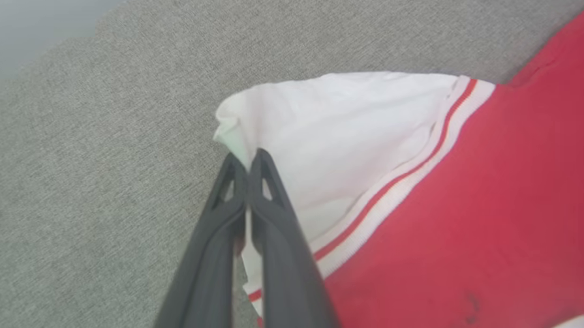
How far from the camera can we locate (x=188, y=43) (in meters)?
0.208

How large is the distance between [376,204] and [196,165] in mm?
105

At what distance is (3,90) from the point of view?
0.196m

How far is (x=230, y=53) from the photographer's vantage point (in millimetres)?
206

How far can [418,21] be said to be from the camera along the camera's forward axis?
0.721ft

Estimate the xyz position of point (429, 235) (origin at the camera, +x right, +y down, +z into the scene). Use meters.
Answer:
(0.074, 0.038, 0.181)

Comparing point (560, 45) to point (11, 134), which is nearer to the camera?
point (11, 134)

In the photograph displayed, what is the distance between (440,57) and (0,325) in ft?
0.984

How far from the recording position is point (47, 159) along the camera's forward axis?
180 millimetres

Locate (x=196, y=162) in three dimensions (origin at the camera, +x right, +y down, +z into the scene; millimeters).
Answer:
(-56, -1, 183)

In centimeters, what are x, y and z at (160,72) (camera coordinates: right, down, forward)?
(-8.7, -6.1, 20.1)

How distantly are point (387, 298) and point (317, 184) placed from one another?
0.067 m

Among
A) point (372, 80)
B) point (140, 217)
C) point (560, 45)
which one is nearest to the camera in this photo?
point (140, 217)

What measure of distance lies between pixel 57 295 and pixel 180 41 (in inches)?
6.67

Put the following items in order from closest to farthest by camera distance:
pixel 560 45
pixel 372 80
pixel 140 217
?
pixel 140 217 < pixel 372 80 < pixel 560 45

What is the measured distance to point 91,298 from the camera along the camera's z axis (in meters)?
0.161

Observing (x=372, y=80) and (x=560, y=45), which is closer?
(x=372, y=80)

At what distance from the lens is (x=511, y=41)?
0.719 feet

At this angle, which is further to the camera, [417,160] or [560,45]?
[560,45]

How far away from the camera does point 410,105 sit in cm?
19.6

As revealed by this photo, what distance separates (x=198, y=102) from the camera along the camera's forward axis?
19.4cm

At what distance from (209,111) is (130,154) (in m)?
0.054

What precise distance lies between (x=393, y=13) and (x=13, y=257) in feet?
0.924
